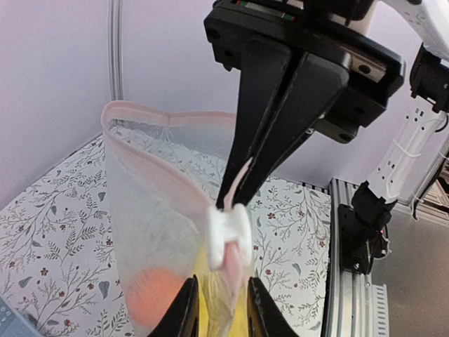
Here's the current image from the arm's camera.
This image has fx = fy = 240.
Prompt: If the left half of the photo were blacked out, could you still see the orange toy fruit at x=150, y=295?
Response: No.

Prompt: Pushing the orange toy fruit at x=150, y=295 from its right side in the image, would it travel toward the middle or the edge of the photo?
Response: The edge.

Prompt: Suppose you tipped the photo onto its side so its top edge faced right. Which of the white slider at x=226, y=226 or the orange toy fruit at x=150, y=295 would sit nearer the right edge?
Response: The white slider.

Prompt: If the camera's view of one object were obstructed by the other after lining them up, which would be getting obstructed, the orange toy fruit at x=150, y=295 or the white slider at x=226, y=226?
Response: The orange toy fruit.

